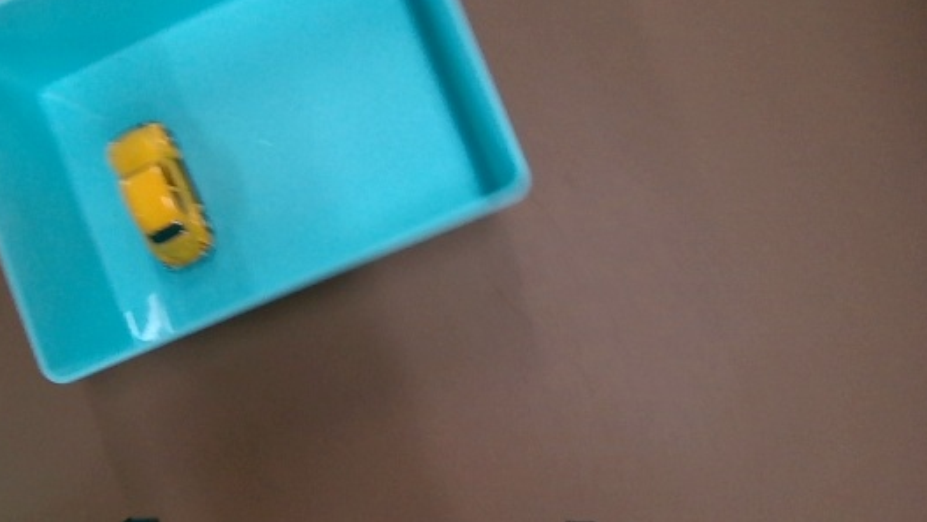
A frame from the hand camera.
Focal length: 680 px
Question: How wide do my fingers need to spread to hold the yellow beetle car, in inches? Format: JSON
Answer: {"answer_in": 1.9}

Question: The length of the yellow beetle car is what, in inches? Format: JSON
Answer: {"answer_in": 4.2}

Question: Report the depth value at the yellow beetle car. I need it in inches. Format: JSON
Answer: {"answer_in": 18.7}

